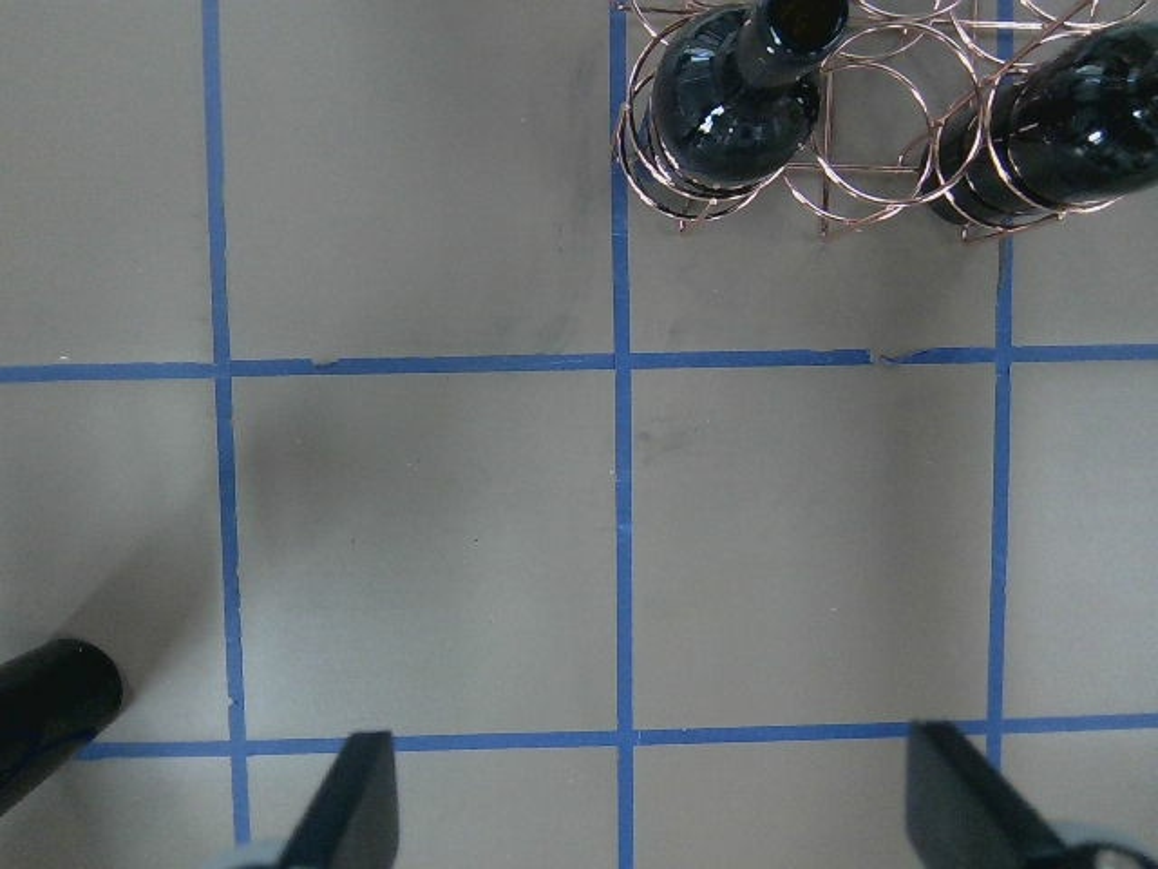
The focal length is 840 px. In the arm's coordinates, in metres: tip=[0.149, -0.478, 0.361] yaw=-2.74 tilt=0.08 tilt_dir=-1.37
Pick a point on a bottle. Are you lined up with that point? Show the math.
Bottle: pixel (1075, 118)
Going straight down, the gripper lands at: (596, 517)
Offset right in the image ≈ 0.204 m
Offset up in the image ≈ 0.186 m
Image right, in the arm's axes = (cos(yaw), sin(yaw)) = (cos(-2.74), sin(-2.74)) = (-0.920, -0.391)
Image up, in the arm's axes = (-sin(yaw), cos(yaw)) = (0.391, -0.920)
Move = offset right × image right + offset up × image up = 0.204 × (-0.920, -0.391) + 0.186 × (0.391, -0.920) = (-0.115, -0.251) m
Goal = tip + move = (0.149, -0.478) + (-0.115, -0.251) = (0.034, -0.729) m
Distance to move = √((-0.115)² + (-0.251)²) = 0.276 m
Lined up (within 0.02 m)? 0.276 ≥ 0.02, so no
